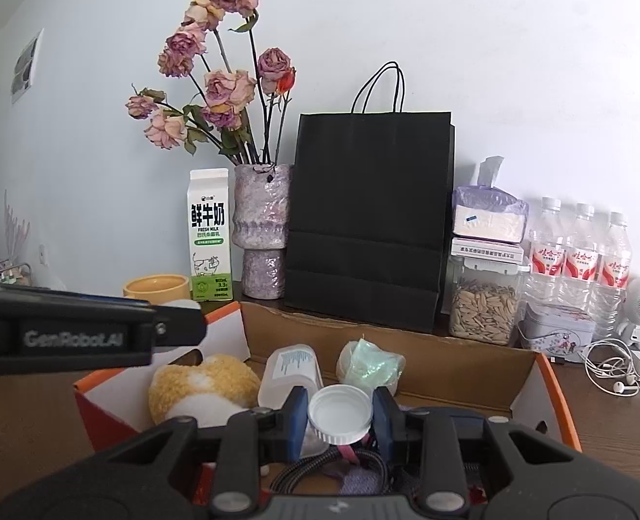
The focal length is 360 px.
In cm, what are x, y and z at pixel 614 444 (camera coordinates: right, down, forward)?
(28.7, 16.8, 23.0)

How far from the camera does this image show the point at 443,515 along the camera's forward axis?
47 millimetres

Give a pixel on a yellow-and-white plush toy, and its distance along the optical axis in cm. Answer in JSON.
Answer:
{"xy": [205, 390], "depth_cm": 25.0}

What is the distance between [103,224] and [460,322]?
1057 mm

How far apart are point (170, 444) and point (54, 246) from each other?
156.5 centimetres

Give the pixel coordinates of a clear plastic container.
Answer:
(290, 372)

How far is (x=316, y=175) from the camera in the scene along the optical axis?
1.883 ft

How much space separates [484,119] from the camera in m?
0.538

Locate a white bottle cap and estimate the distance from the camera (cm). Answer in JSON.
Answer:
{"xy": [340, 414], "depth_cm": 11.7}

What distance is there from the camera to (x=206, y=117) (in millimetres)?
527

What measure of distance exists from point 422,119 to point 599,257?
0.354 m

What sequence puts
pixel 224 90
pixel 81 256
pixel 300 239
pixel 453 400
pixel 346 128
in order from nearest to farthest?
pixel 453 400 < pixel 224 90 < pixel 346 128 < pixel 300 239 < pixel 81 256

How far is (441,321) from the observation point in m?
0.548

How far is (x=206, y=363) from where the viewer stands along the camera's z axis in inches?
11.28

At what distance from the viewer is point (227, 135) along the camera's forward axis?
613 millimetres

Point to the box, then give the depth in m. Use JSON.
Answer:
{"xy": [529, 387], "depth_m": 0.277}

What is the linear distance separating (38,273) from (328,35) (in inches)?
62.20

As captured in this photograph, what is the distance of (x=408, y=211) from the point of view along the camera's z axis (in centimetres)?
51.1

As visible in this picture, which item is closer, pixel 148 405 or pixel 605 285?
pixel 148 405

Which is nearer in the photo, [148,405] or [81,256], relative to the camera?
[148,405]

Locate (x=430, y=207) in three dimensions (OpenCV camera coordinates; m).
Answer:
(0.154, -0.077, 0.493)
